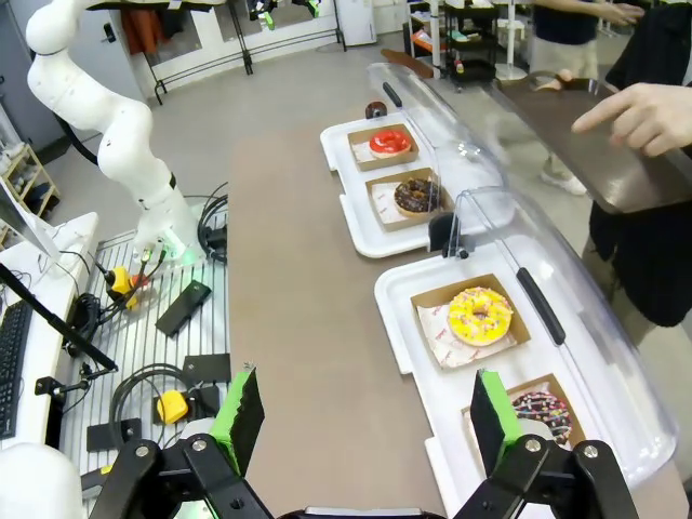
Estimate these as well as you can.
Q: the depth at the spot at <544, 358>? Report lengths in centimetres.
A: It's 51.2 centimetres away.
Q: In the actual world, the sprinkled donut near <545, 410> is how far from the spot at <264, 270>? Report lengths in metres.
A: Looks like 0.520 metres.
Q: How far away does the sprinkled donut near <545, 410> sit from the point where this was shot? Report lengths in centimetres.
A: Estimated at 43.3 centimetres.
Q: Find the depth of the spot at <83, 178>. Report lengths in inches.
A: Roughly 115.1 inches from the viewpoint.
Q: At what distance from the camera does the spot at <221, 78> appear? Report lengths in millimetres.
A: The camera is 3736 millimetres from the spot at <221, 78>.
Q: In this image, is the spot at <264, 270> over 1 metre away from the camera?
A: Nope.
